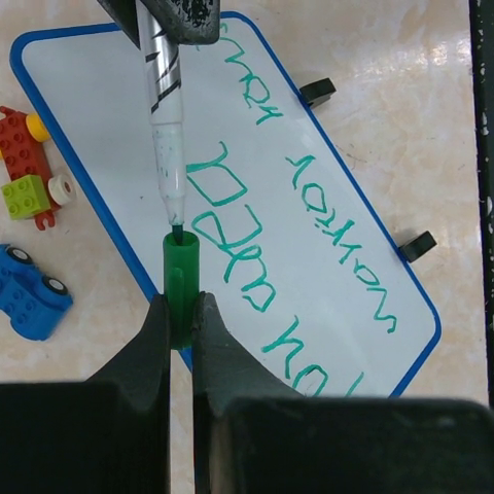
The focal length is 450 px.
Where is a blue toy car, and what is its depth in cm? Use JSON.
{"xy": [21, 291], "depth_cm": 41.0}
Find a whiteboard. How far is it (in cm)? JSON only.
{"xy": [93, 134], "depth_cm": 24.2}
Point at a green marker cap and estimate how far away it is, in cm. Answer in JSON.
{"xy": [179, 270], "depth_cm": 13.4}
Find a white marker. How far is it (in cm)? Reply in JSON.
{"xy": [165, 134], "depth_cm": 12.4}
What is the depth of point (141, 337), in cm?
10.7
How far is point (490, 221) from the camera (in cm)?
35.0
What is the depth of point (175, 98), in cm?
12.2
